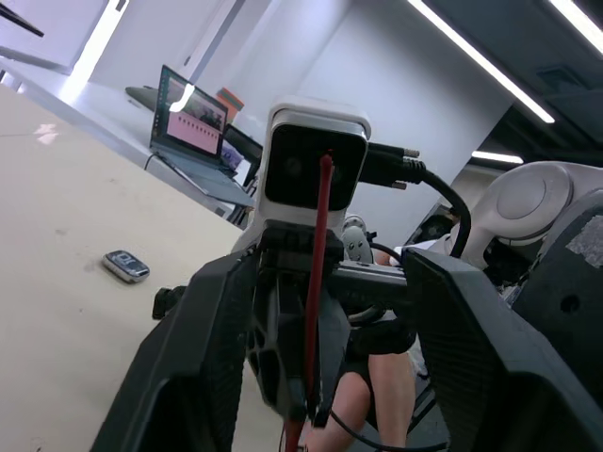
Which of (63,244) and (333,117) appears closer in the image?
(333,117)

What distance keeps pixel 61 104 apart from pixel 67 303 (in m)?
0.86

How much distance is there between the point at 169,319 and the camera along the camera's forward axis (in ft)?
0.22

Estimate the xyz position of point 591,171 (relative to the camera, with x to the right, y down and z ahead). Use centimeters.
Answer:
(19.2, -3.5, 23.9)

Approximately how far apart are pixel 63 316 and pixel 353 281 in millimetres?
211

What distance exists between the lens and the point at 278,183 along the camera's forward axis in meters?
0.16

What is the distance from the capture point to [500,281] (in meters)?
0.27

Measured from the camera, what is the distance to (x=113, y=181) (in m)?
0.55

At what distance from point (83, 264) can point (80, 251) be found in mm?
20

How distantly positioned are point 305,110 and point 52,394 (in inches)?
8.16

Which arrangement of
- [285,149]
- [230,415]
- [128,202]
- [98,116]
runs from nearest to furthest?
[230,415]
[285,149]
[128,202]
[98,116]

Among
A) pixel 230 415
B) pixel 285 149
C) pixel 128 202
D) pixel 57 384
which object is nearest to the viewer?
pixel 230 415

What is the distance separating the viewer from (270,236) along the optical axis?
0.517ft

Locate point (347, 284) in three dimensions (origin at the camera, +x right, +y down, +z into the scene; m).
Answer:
(0.023, 0.029, 0.182)

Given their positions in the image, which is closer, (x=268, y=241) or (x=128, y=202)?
(x=268, y=241)

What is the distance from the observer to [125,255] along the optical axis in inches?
14.40

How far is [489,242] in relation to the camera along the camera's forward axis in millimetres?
270

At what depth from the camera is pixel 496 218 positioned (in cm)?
26.8

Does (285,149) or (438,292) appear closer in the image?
(438,292)

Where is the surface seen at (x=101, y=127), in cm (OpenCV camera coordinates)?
(-50.5, -25.0, 93.9)

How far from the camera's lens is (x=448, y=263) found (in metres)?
0.08

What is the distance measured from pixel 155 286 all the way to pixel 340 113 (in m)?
0.29
